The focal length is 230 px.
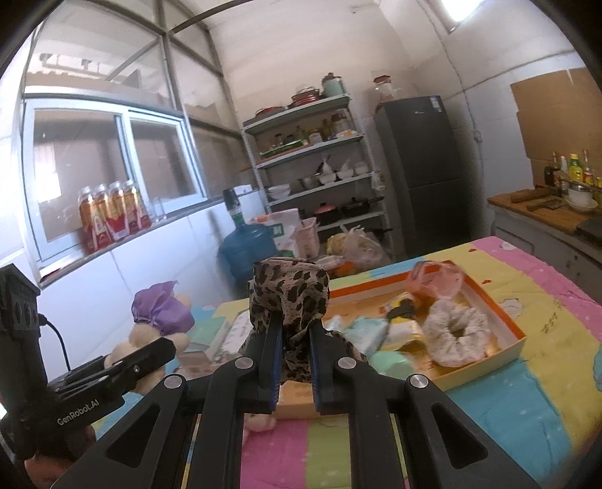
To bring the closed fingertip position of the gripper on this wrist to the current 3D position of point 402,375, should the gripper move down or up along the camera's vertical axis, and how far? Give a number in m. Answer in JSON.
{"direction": "down", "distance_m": 0.080}

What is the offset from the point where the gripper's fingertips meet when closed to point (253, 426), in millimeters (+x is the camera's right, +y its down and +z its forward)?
(-47, 142, 65)

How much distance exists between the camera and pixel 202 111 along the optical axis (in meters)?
1.446

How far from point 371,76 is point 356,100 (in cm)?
35.7

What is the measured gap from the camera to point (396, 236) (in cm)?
213.6

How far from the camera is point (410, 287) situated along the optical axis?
1.052 feet

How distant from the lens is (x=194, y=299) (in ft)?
2.722

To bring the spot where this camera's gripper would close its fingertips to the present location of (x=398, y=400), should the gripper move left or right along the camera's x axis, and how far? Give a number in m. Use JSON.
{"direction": "right", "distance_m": 0.032}

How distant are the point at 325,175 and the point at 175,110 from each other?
1.303 metres

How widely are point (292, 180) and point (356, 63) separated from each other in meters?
1.499

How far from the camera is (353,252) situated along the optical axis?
1.119 metres

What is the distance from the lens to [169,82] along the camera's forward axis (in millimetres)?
1008

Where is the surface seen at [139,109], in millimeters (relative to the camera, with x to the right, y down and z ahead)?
(-734, -693, 734)

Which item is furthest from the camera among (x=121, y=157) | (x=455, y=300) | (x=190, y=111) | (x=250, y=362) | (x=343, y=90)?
(x=343, y=90)

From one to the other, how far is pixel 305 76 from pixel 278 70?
29.2 cm

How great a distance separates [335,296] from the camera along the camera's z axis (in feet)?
1.314

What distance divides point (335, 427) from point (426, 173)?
187.4cm

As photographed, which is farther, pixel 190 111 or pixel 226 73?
pixel 226 73

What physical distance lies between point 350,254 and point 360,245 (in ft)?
0.225

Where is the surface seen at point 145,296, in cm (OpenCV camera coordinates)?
(-13.0, 3.4, 16.7)

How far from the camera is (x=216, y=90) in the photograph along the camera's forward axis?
70.36 inches

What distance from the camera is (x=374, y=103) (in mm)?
1860

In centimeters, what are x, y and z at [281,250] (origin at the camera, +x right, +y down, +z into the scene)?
(-9.0, -4.0, 139.2)

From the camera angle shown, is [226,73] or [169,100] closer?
[169,100]

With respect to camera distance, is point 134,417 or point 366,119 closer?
point 134,417

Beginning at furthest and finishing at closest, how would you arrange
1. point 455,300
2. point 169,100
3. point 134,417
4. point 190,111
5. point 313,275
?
point 190,111
point 169,100
point 455,300
point 313,275
point 134,417

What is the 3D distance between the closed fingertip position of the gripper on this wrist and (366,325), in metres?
0.179
